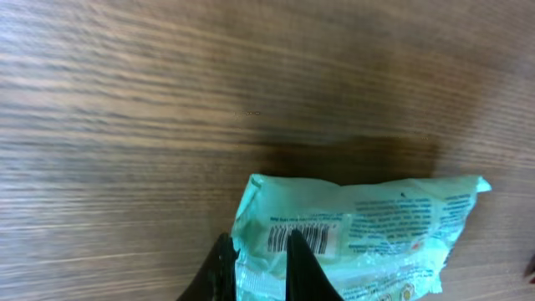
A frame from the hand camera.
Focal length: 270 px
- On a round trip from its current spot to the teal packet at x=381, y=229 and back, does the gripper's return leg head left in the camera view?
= yes
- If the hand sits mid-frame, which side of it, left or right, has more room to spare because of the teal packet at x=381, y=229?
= left
